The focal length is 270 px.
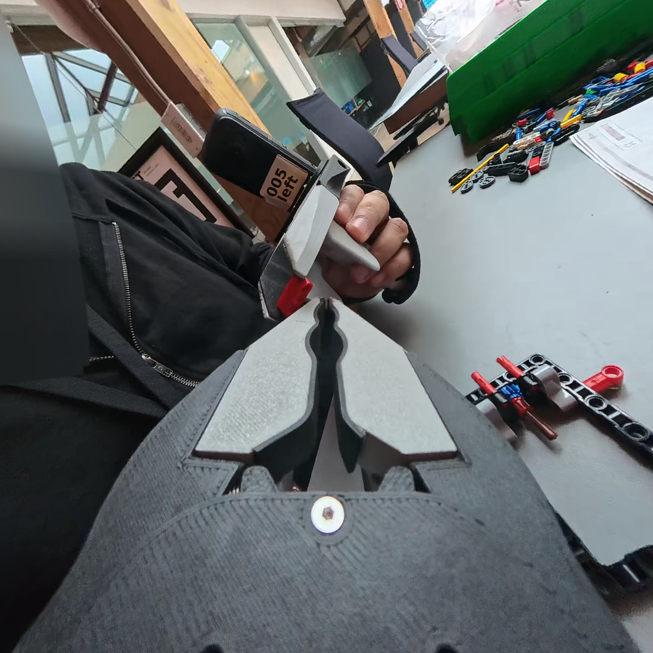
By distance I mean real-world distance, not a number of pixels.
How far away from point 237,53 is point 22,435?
16.806 feet

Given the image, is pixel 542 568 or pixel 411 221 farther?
pixel 411 221

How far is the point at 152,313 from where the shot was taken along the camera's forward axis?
0.272 metres

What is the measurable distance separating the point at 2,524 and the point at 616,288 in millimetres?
391

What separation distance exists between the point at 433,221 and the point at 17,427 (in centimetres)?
43.3

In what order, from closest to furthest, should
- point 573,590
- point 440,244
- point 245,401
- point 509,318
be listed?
point 573,590
point 245,401
point 509,318
point 440,244

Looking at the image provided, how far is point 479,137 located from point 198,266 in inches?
18.20

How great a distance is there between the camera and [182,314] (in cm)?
28.4

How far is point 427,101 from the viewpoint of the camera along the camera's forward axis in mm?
584

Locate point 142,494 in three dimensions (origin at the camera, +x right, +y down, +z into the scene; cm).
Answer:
(-3.8, 3.4, 5.6)

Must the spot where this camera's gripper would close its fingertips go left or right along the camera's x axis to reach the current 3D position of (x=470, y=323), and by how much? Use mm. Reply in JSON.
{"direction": "right", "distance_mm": 111}

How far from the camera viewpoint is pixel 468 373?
0.183 metres

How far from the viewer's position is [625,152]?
22.6 centimetres

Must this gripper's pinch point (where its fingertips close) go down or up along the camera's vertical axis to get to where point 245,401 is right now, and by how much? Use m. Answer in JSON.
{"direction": "down", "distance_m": 0.035}

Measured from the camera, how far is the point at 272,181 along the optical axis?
23.2 cm

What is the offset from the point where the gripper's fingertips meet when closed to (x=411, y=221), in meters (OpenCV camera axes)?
(0.124, -0.139, 0.247)

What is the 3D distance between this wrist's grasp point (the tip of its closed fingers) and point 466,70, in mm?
440

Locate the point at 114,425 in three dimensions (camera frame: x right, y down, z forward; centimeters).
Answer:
(-16.6, 7.7, 21.4)

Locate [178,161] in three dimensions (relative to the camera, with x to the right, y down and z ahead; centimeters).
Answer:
(-35.6, -39.5, 65.7)

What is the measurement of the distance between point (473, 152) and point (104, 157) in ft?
14.473

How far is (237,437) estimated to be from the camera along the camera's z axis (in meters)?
0.067

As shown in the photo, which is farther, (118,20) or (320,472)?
(118,20)

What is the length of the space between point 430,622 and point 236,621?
0.027m

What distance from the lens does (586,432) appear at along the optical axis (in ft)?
0.418

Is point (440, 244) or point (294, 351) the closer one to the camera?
point (294, 351)

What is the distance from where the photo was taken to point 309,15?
15.054 feet

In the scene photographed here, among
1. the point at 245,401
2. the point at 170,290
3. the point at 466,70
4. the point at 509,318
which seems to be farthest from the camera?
the point at 466,70
